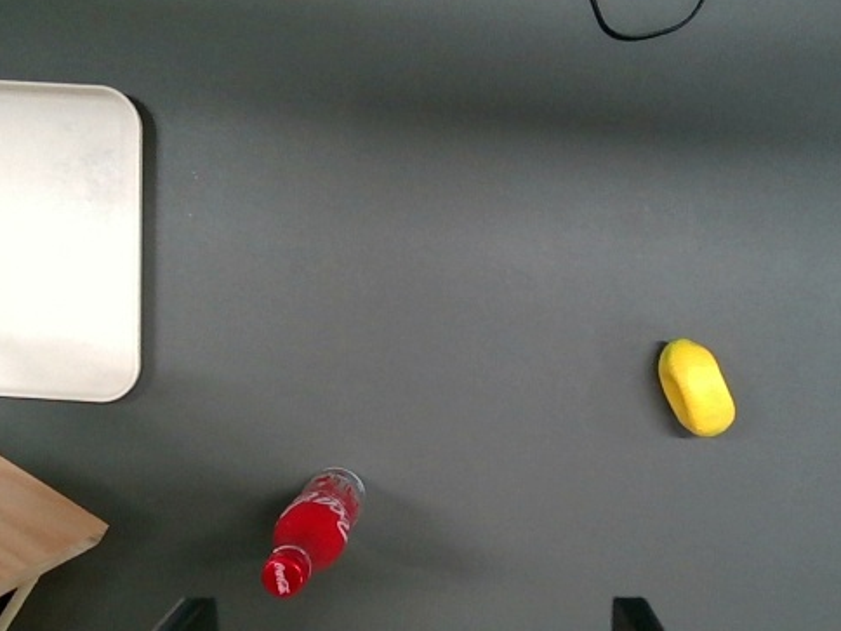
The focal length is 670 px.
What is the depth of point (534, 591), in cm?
61.5
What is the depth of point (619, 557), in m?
0.611
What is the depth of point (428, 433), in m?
0.599
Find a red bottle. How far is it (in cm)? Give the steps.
Location: (315, 524)
Endpoints: (285, 510), (338, 555)
Apparent size = sqrt((338 - 285)**2 + (555 - 510)**2) = 70 px
True size ~ 5.1 cm
Distance = focal length * true size / apparent size = 670 * 5.1 / 70 = 48.8 cm
